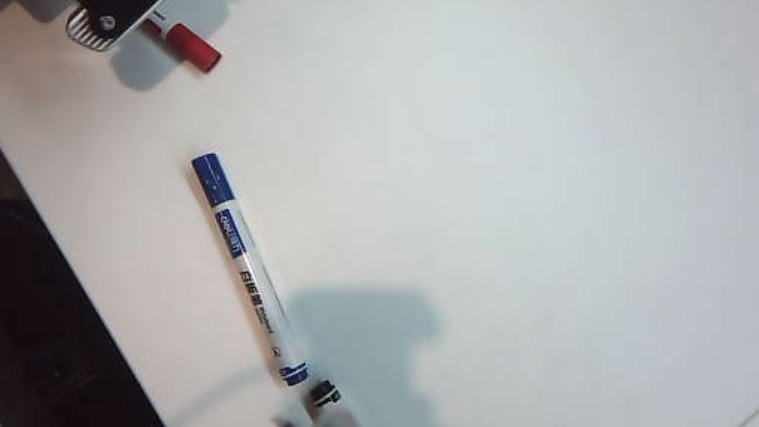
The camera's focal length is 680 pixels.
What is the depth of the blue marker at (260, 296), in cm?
39.6
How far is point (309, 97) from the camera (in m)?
0.435
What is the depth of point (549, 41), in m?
0.473
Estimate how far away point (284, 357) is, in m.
0.388
